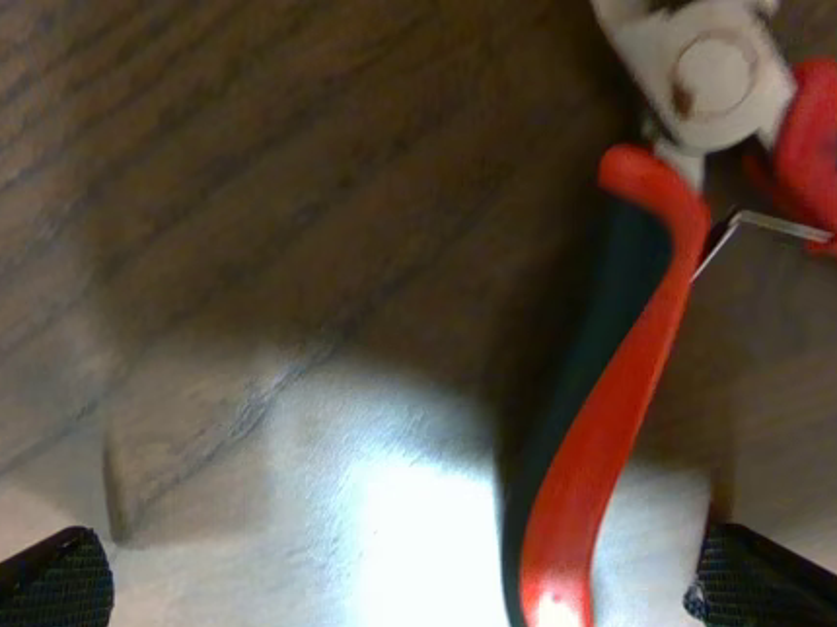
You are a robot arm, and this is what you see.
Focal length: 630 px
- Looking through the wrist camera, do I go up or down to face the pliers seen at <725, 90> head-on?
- up
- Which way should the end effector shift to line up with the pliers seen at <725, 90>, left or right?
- right
